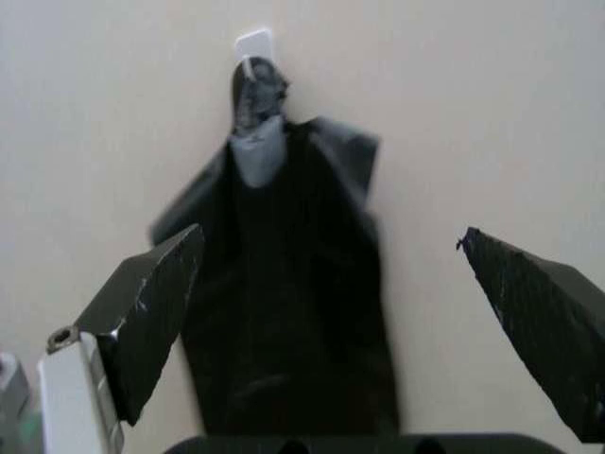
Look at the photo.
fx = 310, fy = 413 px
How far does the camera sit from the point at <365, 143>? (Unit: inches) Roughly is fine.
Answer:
The depth is 14 in.
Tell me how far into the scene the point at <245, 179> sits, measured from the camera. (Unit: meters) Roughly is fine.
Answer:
0.37 m from the camera.
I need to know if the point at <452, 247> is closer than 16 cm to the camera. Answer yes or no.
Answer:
No
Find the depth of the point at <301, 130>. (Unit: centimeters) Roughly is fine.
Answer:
That's 36 cm.
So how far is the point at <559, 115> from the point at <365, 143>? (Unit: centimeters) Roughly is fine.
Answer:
Just about 20 cm.
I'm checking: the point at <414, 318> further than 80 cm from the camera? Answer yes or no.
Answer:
No
